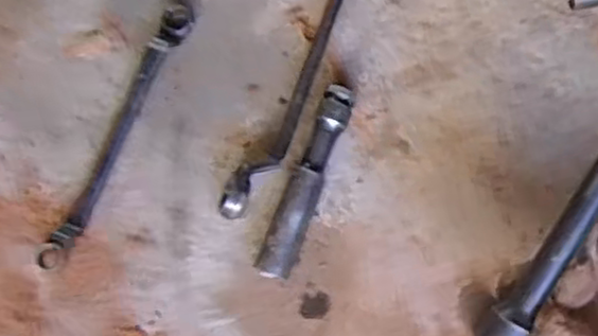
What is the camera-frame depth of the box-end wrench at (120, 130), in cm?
48.7
